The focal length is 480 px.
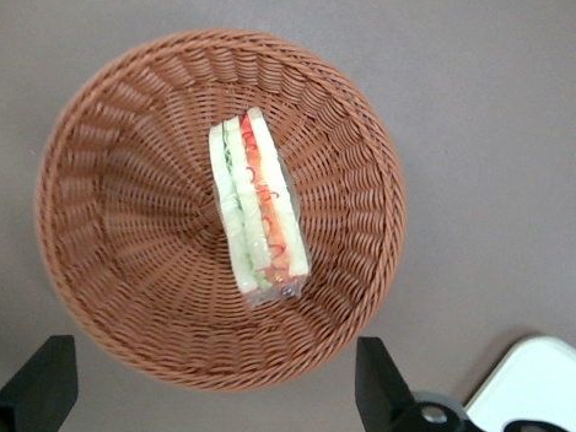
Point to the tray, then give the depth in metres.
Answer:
(566,394), 0.479 metres

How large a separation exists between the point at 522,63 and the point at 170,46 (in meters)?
0.298

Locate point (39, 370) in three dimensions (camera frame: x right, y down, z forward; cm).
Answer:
(-6.5, 4.0, 12.2)

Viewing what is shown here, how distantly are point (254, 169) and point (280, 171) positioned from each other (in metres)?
0.019

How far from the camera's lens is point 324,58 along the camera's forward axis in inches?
15.98

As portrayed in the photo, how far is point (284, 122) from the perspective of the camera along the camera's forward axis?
0.399m

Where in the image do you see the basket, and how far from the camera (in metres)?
[103, 235], 0.416 metres

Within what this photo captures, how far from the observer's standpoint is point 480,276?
1.489ft

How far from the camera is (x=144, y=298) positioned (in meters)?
0.429

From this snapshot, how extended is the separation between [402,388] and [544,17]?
0.404 m

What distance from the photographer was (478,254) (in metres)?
0.449

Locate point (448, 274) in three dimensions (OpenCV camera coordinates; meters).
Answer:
(0.147, 0.053, 0.452)

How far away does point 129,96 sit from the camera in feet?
1.219

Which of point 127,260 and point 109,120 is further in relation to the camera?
point 127,260

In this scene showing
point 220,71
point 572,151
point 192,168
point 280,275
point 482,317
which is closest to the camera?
point 280,275

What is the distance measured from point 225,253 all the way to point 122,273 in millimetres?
97

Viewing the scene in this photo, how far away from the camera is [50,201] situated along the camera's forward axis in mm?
367

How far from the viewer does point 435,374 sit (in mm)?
472

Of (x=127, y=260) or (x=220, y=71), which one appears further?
(x=127, y=260)
